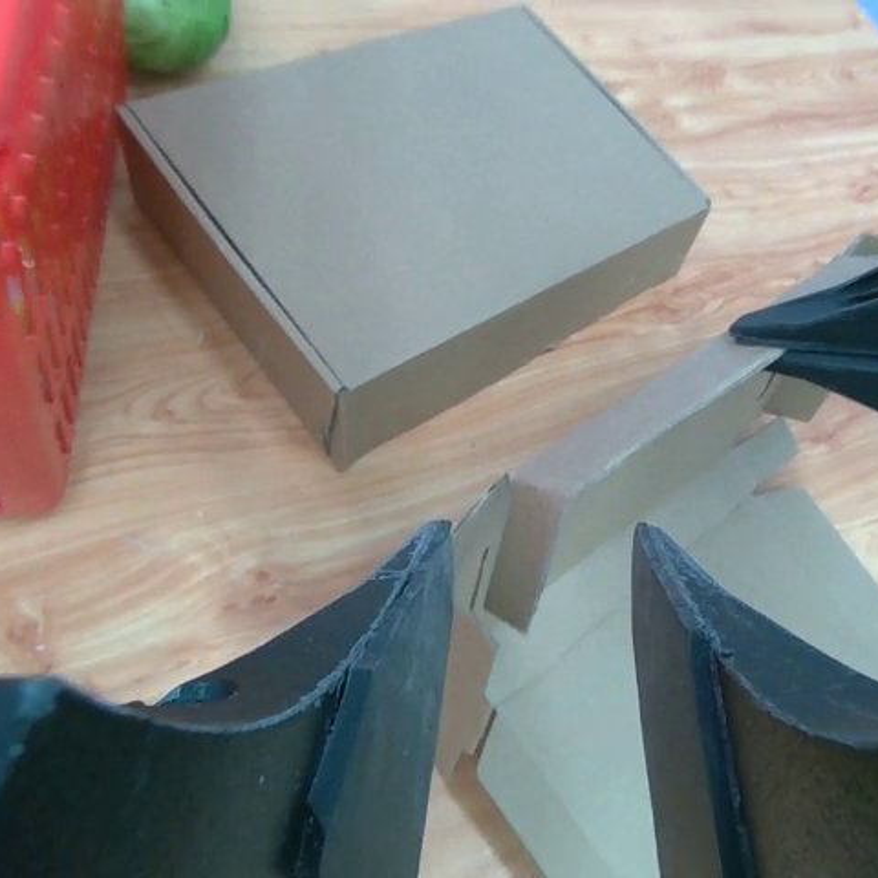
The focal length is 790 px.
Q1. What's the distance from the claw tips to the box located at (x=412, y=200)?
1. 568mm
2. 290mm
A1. 2

